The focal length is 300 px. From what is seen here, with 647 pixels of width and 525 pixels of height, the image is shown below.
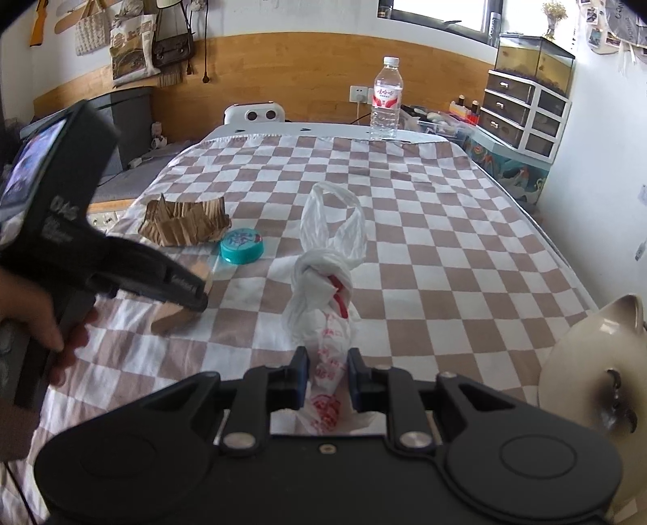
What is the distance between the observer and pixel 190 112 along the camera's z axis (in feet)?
3.95

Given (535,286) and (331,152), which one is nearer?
(535,286)

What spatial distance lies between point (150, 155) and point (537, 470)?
5.170ft

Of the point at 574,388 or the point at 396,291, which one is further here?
the point at 396,291

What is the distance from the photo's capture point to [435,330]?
0.26m

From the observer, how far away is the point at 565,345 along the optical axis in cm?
19.0

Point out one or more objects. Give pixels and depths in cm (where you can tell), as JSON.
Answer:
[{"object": "clear water bottle", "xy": [385, 99]}, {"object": "white plastic bag", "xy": [327, 278], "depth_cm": 15.1}]

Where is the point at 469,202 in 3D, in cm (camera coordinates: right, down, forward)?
(23.5, -13.1, 45.8)

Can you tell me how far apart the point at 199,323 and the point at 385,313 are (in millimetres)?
167

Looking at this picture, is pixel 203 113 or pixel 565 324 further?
pixel 203 113

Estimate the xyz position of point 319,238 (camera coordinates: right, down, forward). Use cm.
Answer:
(-0.7, -2.5, 18.3)

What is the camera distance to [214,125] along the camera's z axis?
4.180 feet

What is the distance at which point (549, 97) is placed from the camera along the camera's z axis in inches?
27.70

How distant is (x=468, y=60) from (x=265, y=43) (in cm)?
97.7

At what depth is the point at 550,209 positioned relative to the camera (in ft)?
3.08

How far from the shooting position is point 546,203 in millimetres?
964

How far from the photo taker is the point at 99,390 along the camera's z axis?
17.9cm

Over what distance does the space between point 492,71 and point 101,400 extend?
4.790 ft
